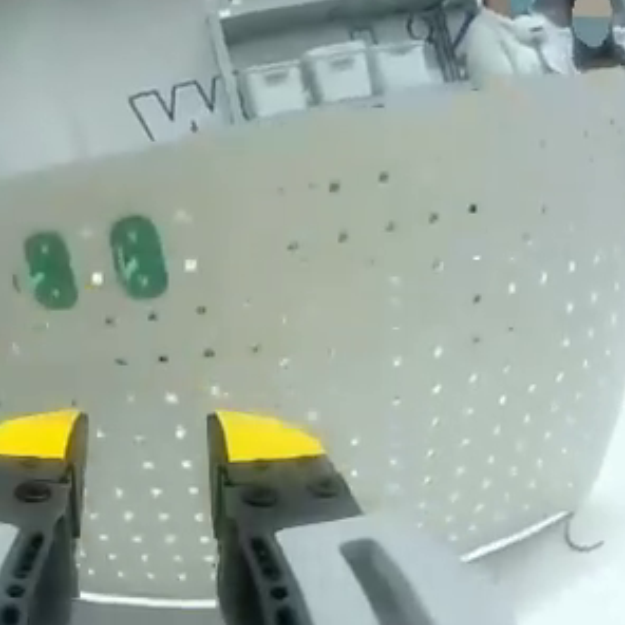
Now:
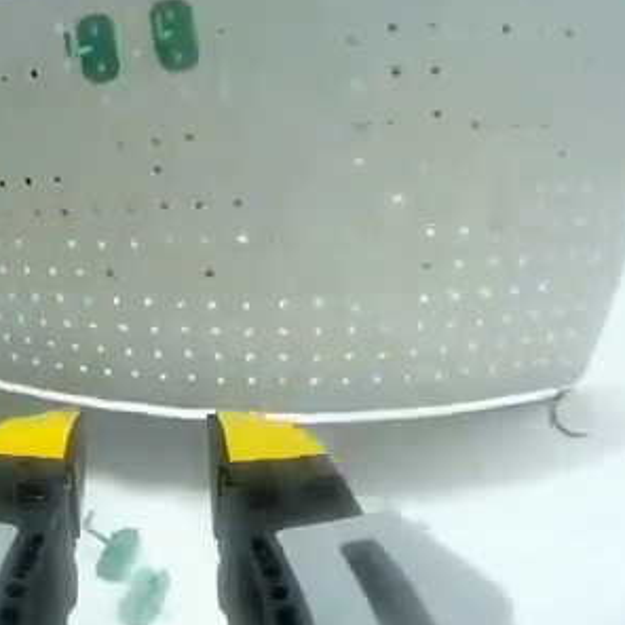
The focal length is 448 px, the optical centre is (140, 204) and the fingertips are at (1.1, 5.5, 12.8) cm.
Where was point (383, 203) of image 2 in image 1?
[377, 375]
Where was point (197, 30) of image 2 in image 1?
[163, 254]
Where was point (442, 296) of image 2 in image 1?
[451, 445]
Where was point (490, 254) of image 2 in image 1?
[500, 394]
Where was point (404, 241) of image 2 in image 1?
[407, 403]
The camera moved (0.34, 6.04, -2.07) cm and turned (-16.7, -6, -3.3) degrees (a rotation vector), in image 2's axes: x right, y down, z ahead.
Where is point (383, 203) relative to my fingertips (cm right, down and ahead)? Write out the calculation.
Match in image 1: (377, 375)
Lens distortion: too large to triangulate
Estimated depth: about 24.9 cm
Right of the camera: about 15.1 cm
Down from the camera: about 0.0 cm
From the fingertips = (right, down, depth) - fingertips = (15.1, 0.0, 24.9) - (1.1, 5.5, 12.8) = (14.0, -5.5, 12.1) cm
Between the fingers? no
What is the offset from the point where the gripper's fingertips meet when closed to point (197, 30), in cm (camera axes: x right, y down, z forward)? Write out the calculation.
Match in image 1: (163, 254)
Lens distortion: too large to triangulate
Estimated depth: about 24.9 cm
Right of the camera: about 3.4 cm
Down from the camera: about -10.3 cm
From the fingertips = (right, down, depth) - fingertips = (3.4, -10.3, 24.9) - (1.1, 5.5, 12.8) = (2.3, -15.8, 12.1) cm
Between the fingers? no
